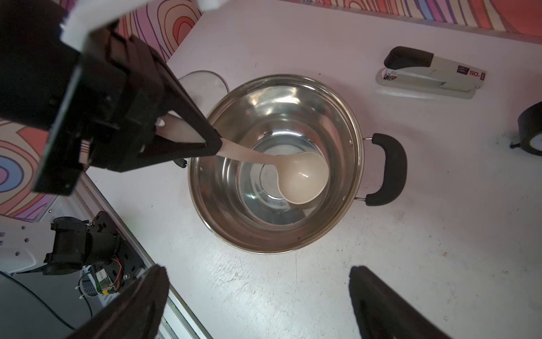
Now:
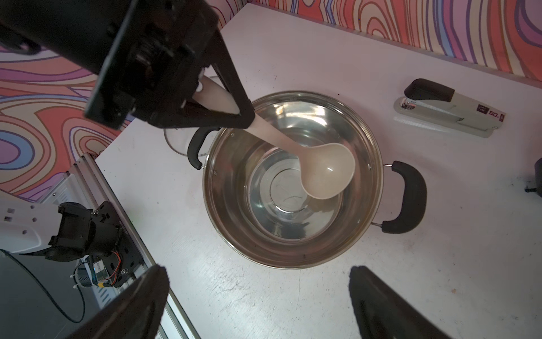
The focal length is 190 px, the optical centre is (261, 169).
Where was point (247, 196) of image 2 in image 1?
[238, 188]
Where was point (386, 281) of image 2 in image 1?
[379, 253]
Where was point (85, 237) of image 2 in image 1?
[82, 250]
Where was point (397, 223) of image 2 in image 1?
[380, 195]
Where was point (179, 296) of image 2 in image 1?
[182, 293]
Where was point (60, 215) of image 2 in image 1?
[53, 232]
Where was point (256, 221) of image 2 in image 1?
[249, 212]
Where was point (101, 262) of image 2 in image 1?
[103, 270]
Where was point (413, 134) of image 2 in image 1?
[396, 104]
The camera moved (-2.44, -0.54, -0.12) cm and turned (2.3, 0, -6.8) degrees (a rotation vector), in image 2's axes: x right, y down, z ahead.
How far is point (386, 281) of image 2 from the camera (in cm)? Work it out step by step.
Match in image 1: (379, 253)
Lens distortion: small, but non-square pixels can throw off triangulation
Estimated depth ≈ 29.5 cm
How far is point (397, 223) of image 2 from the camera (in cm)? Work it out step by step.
Match in image 1: (380, 195)
Lens distortion: small
With the camera's turn undone = (380, 195) rotated by (-2.3, 0, 6.8) degrees = (377, 217)
Disparity in x = 377 − 397 = -20 px
Pixels from centre = 377 − 261 = 116 px
Depth = (focal length × move right − pixels from centre × move ahead) / disparity = (190 × (-2.44) − 116 × (-0.12)) / (-20) = (-463.6 − (-13.92)) / (-20) = -449.68 / (-20) = 22.5 cm
